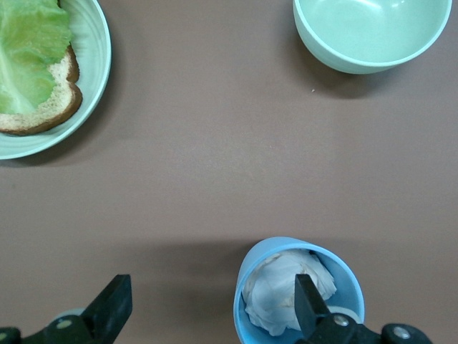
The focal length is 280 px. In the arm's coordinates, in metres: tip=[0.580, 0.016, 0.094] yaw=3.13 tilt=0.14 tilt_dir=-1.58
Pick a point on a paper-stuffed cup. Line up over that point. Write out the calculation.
Paper-stuffed cup: pixel (348, 297)
Spot straight below the gripper: (221, 245)
Gap right in the image ≈ 0.089 m
Gap up in the image ≈ -0.020 m
Image right, in the arm's axes = (cos(yaw), sin(yaw)) = (cos(3.13), sin(3.13)) = (-1.000, 0.012)
Image up, in the arm's axes = (-sin(yaw), cos(yaw)) = (-0.012, -1.000)
Move = gap right × image right + gap up × image up = 0.089 × (-1.000, 0.012) + (-0.020) × (-0.012, -1.000) = (-0.089, 0.021) m
New position = tip + move = (0.580, 0.016) + (-0.089, 0.021) = (0.491, 0.037) m
Distance to move = √((-0.089)² + 0.021²) = 0.091 m
Already lined up (within 0.02 m)? 0.091 ≥ 0.02, so no
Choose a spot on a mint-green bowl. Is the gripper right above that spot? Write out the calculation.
Mint-green bowl: pixel (355, 36)
Spot straight below the gripper: (221, 245)
Gap right in the image ≈ 0.138 m
Gap up in the image ≈ 0.205 m
Image right, in the arm's axes = (cos(yaw), sin(yaw)) = (cos(3.13), sin(3.13)) = (-1.000, 0.012)
Image up, in the arm's axes = (-sin(yaw), cos(yaw)) = (-0.012, -1.000)
Move = gap right × image right + gap up × image up = 0.138 × (-1.000, 0.012) + 0.205 × (-0.012, -1.000) = (-0.140, -0.203) m
New position = tip + move = (0.580, 0.016) + (-0.140, -0.203) = (0.440, -0.187) m
Distance to move = √((-0.140)² + (-0.203)²) = 0.247 m
Lined up (within 0.02 m)? 0.247 ≥ 0.02, so no
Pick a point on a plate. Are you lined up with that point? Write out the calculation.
Plate: pixel (91, 43)
Spot straight below the gripper: (221, 245)
Gap right in the image ≈ -0.128 m
Gap up in the image ≈ 0.205 m
Image right, in the arm's axes = (cos(yaw), sin(yaw)) = (cos(3.13), sin(3.13)) = (-1.000, 0.012)
Image up, in the arm's axes = (-sin(yaw), cos(yaw)) = (-0.012, -1.000)
Move = gap right × image right + gap up × image up = -0.128 × (-1.000, 0.012) + 0.205 × (-0.012, -1.000) = (0.126, -0.207) m
New position = tip + move = (0.580, 0.016) + (0.126, -0.207) = (0.706, -0.191) m
Distance to move = √(0.126² + (-0.207)²) = 0.242 m
Lined up (within 0.02 m)? 0.242 ≥ 0.02, so no
